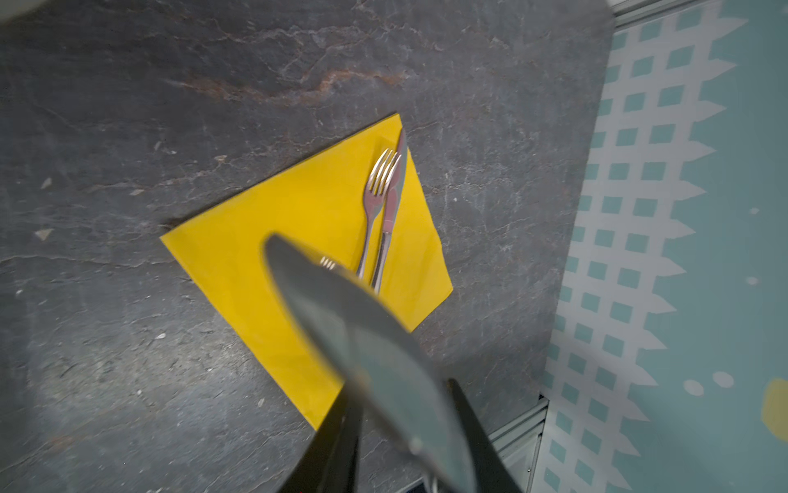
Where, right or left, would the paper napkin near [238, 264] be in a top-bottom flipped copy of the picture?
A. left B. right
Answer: A
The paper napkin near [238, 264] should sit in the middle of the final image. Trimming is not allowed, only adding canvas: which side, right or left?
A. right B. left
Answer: B
